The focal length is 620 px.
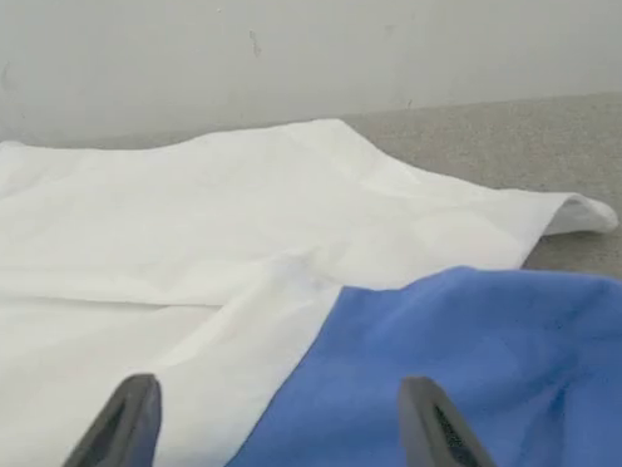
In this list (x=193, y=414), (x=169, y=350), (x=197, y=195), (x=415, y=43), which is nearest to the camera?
(x=193, y=414)

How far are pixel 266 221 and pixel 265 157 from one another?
0.05 metres

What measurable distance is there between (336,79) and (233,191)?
25.1 cm

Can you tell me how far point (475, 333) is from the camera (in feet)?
0.65

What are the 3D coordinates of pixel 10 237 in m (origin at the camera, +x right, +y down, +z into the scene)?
(-0.150, 0.002, 0.304)

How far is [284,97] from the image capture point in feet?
1.79

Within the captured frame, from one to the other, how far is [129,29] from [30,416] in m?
0.38

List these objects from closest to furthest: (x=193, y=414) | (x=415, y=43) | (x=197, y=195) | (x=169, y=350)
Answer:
(x=193, y=414)
(x=169, y=350)
(x=197, y=195)
(x=415, y=43)

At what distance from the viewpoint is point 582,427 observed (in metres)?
0.18

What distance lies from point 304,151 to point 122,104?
0.30 meters

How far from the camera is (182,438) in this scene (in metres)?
0.19

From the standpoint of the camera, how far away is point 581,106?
37.2 cm

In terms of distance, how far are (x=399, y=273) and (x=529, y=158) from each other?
136mm

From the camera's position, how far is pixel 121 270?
10.75 inches

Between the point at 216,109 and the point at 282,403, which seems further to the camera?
the point at 216,109

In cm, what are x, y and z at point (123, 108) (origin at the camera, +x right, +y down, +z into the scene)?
(-16.9, -11.1, 56.6)

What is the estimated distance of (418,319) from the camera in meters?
0.20

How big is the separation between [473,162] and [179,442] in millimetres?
214

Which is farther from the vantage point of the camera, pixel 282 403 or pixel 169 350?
pixel 169 350

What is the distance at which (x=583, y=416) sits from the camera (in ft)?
0.61

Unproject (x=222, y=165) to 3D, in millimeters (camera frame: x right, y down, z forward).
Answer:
(-47, -35, 328)

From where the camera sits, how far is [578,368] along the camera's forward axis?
0.637 ft

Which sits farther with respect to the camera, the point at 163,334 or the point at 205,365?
the point at 163,334
